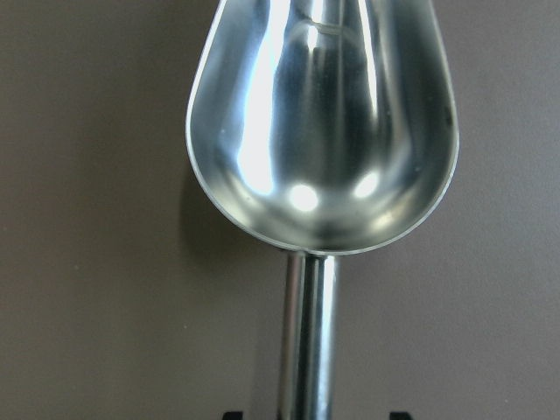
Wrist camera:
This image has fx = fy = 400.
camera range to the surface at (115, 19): 19 centimetres
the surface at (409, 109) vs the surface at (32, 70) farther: The surface at (32, 70)
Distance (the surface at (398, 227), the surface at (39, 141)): 16 centimetres
